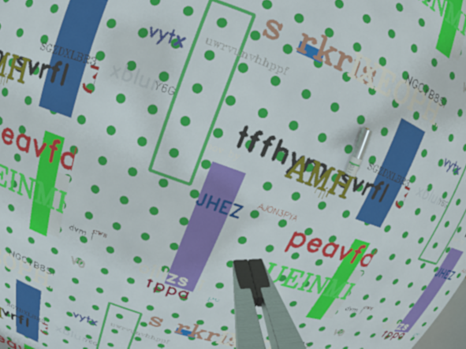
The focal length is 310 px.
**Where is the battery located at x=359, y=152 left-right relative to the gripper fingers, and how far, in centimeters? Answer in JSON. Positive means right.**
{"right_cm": 11.4}

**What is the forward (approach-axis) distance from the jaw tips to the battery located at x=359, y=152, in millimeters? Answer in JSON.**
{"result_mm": 92}

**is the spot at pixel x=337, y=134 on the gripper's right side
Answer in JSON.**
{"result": true}

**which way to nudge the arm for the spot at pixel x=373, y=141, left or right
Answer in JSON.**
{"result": "right"}

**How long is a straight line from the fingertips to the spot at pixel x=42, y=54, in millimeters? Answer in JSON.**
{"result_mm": 240}

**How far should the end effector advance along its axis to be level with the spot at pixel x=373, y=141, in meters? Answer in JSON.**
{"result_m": 0.102}

